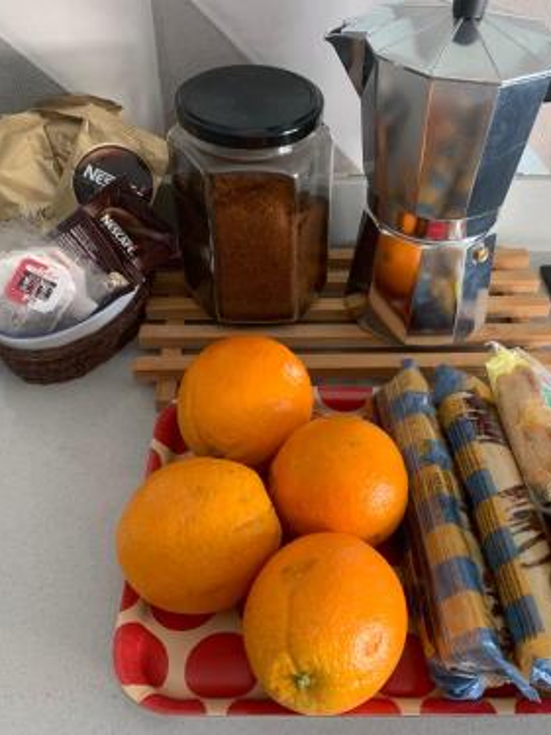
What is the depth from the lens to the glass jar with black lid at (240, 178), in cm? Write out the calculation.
Edge pixels: (250, 64), (250, 324)
Physical size across the view ≈ 21.1 cm
Size in pixels = 324 − 64 = 260 px
Focal length ≈ 760 px
Distance from the camera = focal length × physical size ÷ size in pixels = 760 × 21.1 ÷ 260 = 61.7 cm
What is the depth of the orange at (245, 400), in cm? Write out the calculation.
Edge pixels: (176, 402), (314, 402)
Physical size across the view ≈ 9.4 cm
Size in pixels = 314 − 176 = 138 px
Distance from the camera = focal length × physical size ÷ size in pixels = 760 × 9.4 ÷ 138 = 51.8 cm
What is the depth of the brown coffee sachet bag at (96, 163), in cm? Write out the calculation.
Edge pixels: (51, 156), (167, 156)
Physical size across the view ≈ 9.9 cm
Size in pixels = 167 − 51 = 116 px
Distance from the camera = focal length × physical size ÷ size in pixels = 760 × 9.9 ÷ 116 = 64.9 cm
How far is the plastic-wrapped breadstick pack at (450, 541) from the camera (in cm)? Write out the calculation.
Edge pixels: (410, 362), (530, 699)
Physical size across the view ≈ 22.0 cm
Size in pixels = √((530 − 410)² + (699 − 362)²) = 358 px
Distance from the camera = focal length × physical size ÷ size in pixels = 760 × 22.0 ÷ 358 = 46.7 cm
